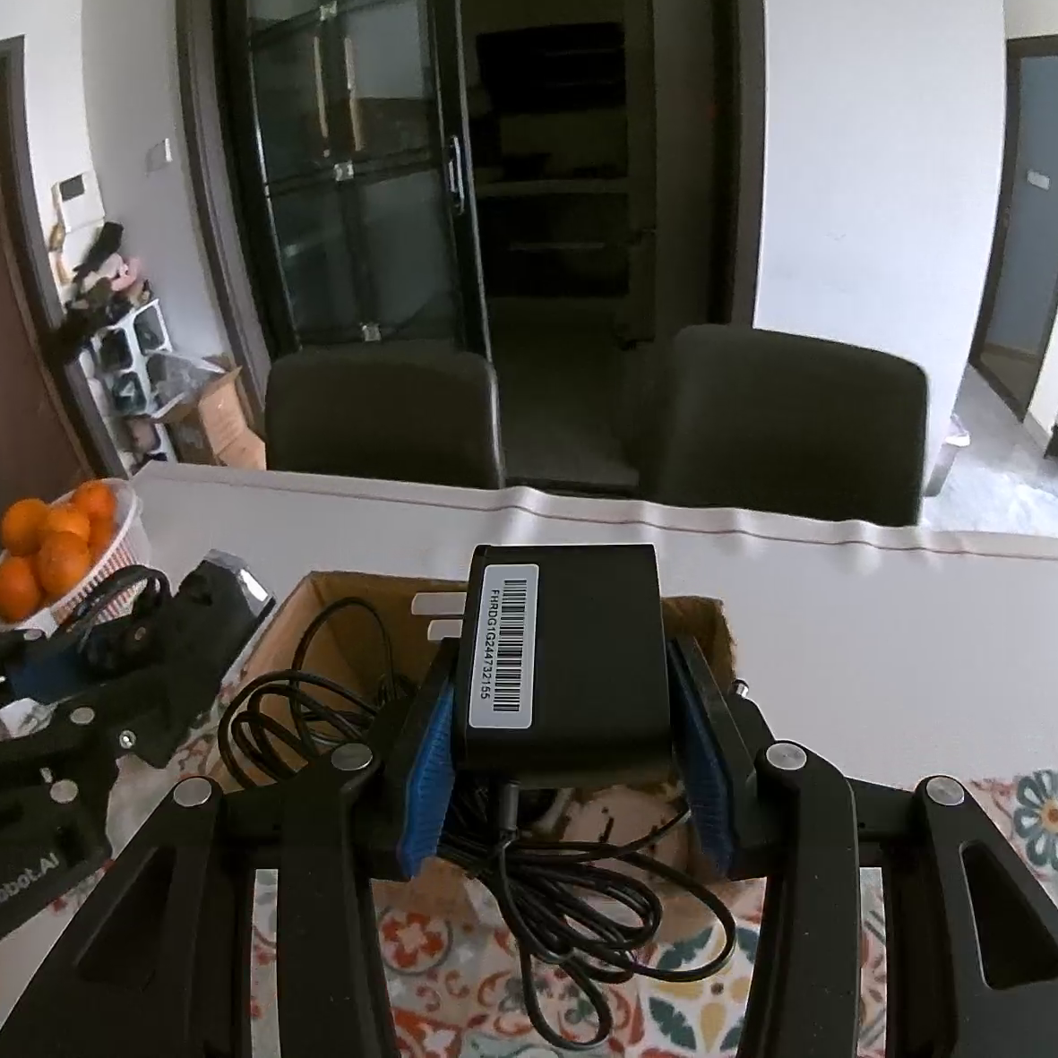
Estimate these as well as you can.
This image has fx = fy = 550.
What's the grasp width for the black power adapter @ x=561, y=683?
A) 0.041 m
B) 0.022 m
A) 0.041 m

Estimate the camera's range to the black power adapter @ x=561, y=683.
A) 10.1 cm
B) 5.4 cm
A) 10.1 cm

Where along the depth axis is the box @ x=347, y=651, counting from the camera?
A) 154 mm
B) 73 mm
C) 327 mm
C) 327 mm

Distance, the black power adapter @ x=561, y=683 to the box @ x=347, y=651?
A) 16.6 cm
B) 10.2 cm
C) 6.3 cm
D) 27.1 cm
D) 27.1 cm

